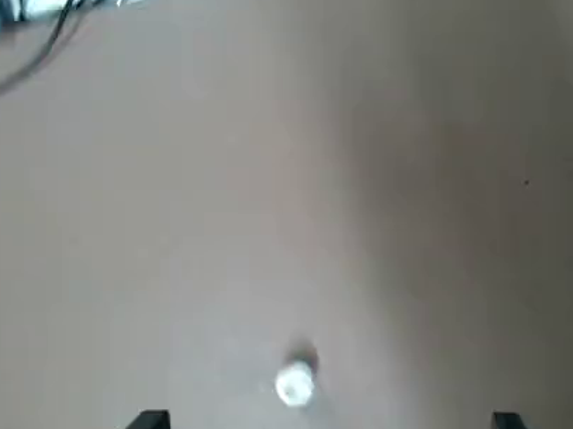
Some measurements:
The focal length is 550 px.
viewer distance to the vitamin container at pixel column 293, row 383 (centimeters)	51.6
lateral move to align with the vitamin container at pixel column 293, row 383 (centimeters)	left 6.4
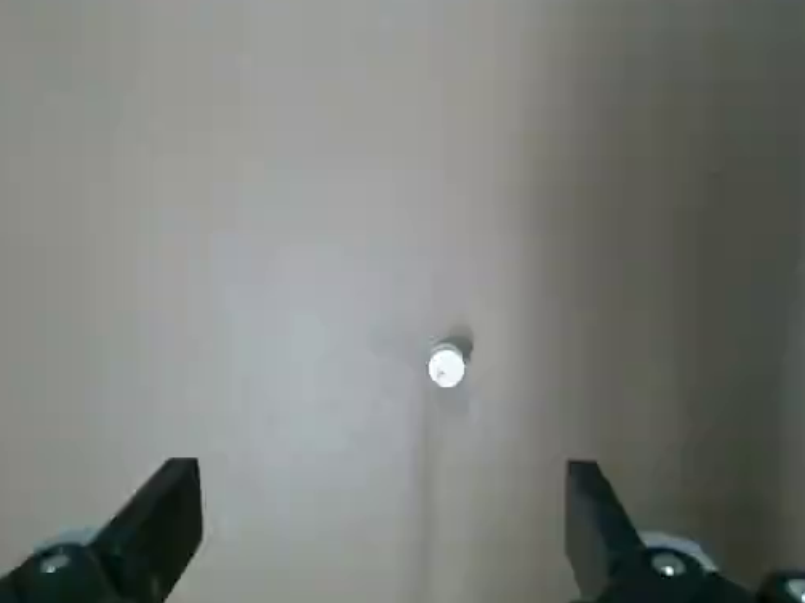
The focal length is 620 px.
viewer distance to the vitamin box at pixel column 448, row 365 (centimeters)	57.8
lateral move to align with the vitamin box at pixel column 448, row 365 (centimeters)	right 2.8
